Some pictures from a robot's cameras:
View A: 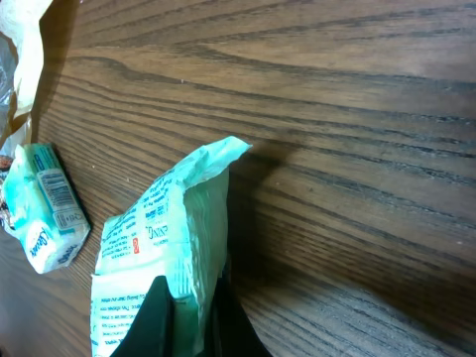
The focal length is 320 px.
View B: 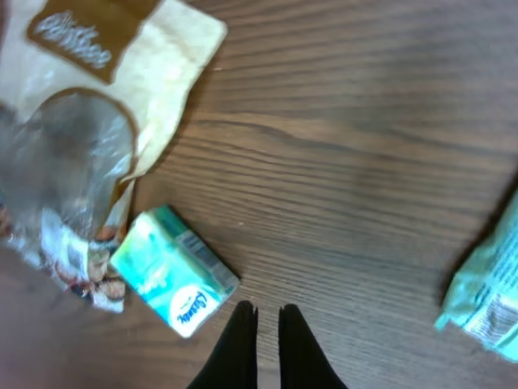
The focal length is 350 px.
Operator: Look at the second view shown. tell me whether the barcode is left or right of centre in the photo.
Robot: Right
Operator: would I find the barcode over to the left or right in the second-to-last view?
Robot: Left
